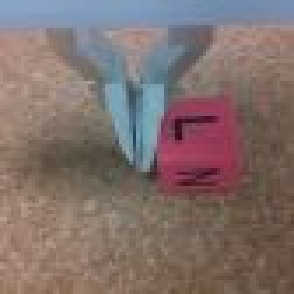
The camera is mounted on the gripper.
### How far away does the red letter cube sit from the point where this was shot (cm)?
23.9

